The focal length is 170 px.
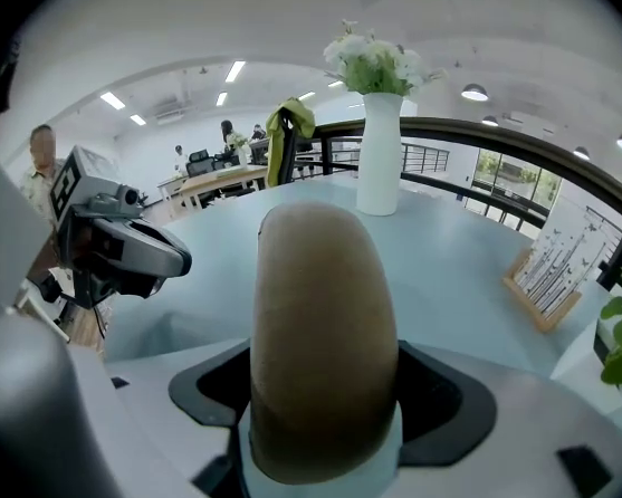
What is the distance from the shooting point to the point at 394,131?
0.259m

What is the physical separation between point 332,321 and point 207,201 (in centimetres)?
293.4

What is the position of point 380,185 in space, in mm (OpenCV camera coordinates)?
(136, -129, 313)

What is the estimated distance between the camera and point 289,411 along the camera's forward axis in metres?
0.062

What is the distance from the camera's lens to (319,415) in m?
0.061

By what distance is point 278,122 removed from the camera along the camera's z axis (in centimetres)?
81.4

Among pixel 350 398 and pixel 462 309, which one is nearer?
pixel 350 398

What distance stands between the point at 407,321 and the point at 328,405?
0.114 metres

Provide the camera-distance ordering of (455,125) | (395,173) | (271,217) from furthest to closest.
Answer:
(455,125), (395,173), (271,217)

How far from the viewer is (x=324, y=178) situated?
2.318 ft

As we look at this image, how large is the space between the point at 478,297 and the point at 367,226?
0.700 feet

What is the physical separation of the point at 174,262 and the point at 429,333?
242 mm

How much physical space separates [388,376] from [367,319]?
40 mm

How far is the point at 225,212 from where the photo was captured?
1.470 feet

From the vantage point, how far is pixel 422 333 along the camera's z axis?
126mm

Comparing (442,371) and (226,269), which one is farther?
(226,269)

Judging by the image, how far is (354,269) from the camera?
95mm

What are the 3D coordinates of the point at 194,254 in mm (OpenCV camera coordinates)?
(-212, 7, 281)

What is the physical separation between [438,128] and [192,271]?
771 millimetres

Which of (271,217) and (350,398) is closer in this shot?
(350,398)

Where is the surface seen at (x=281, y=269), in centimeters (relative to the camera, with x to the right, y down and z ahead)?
(-1.7, 1.2, 9.6)

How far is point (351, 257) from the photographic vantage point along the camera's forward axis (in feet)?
0.319

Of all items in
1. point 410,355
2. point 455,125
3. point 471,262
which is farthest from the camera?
point 455,125
